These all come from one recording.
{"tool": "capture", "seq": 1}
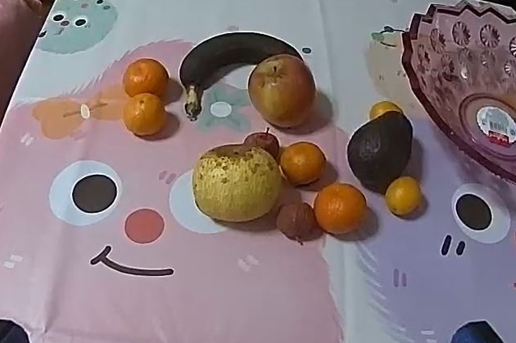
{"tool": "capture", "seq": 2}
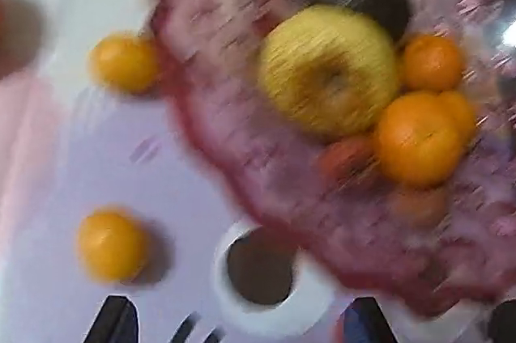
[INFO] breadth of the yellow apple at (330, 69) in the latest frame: 6.6 centimetres
